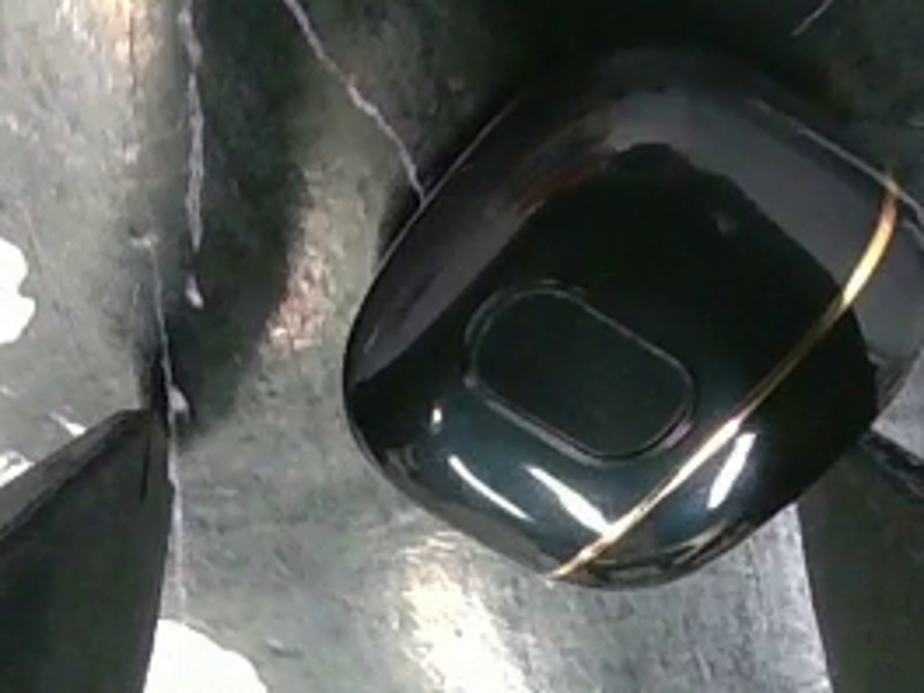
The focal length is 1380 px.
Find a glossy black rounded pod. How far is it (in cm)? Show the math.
Location: (659, 299)
Edges: (466, 534), (810, 114)
Apparent size = sqrt((810 - 466)**2 + (534 - 114)**2) = 543 px
True size ~ 5.0 cm
Depth = focal length * true size / apparent size = 1380 * 5.0 / 543 = 12.7 cm
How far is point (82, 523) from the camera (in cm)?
12.1
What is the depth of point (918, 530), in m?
0.109
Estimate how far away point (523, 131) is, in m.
0.120
